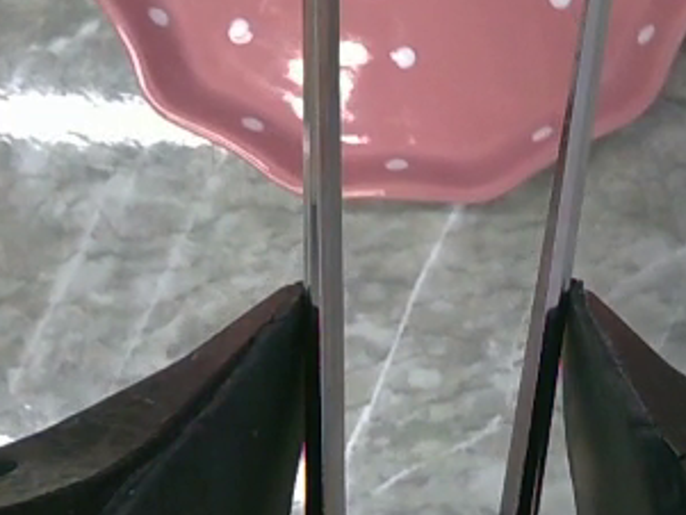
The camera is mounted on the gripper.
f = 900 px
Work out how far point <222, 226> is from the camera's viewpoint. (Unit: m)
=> 0.290
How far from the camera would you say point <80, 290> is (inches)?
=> 11.7
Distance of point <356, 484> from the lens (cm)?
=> 28.6
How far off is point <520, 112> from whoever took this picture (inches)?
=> 10.4
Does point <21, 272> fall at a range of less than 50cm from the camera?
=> yes
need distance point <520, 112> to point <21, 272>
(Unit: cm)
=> 16.5
